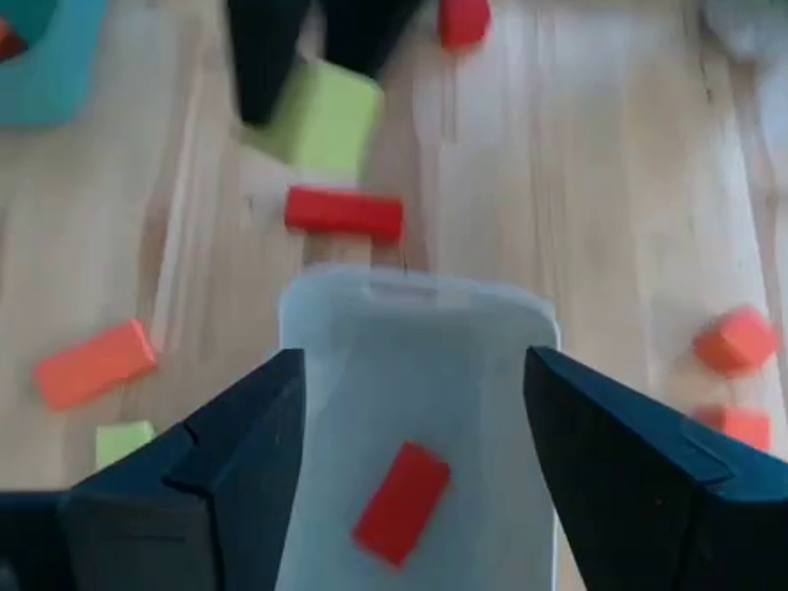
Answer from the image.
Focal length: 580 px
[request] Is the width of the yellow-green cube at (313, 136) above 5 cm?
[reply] No
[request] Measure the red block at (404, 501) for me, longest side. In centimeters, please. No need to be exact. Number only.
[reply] 6
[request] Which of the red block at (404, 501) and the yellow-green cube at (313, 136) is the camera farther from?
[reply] red block
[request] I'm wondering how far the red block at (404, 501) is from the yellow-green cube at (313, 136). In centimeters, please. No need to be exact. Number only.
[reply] 22
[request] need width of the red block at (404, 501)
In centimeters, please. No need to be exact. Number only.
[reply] 3
